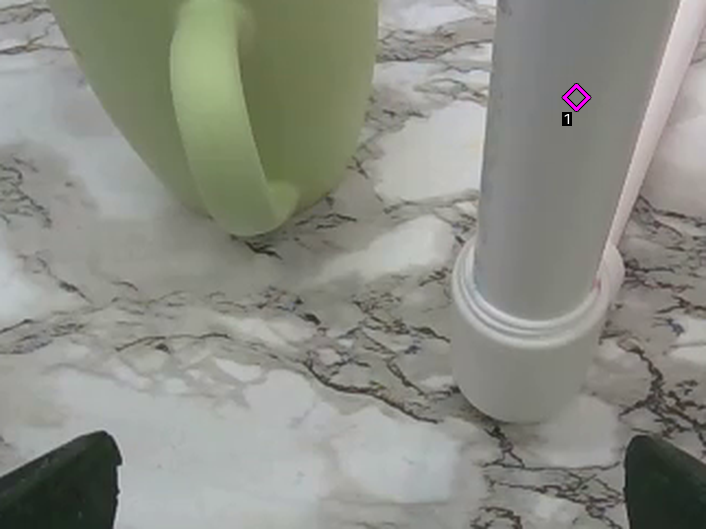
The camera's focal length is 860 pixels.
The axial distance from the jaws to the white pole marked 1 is 2.6 cm.
